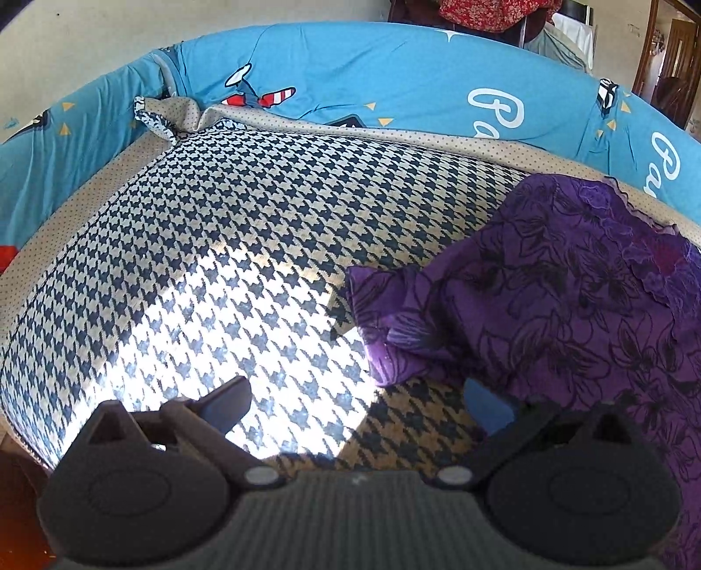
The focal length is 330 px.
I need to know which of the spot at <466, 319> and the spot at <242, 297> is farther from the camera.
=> That would be the spot at <242, 297>.
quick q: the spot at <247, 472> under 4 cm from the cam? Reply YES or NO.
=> NO
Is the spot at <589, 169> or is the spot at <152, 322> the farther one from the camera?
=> The spot at <589, 169> is farther.
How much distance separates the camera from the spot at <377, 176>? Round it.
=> About 37 cm from the camera.
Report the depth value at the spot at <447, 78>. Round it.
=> Somewhere near 37 cm.
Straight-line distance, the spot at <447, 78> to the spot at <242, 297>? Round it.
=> Roughly 40 cm in a straight line.
